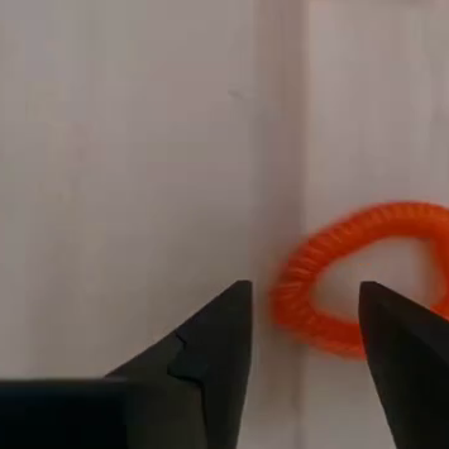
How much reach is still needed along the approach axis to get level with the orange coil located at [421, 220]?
1.1 centimeters
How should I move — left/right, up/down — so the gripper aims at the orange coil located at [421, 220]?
Right: 3.1 centimeters / up: 2.0 centimeters
